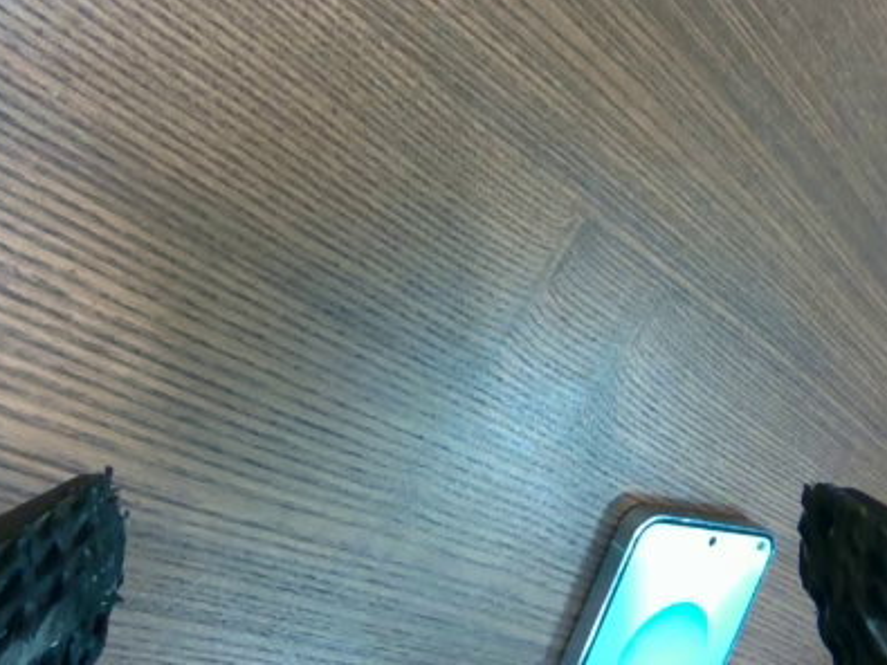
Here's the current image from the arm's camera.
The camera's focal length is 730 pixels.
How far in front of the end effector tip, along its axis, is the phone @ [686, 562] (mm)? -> Around 85 mm.
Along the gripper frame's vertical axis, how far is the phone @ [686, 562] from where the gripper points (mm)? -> Down: 104 mm.
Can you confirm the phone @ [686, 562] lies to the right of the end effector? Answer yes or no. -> Yes.
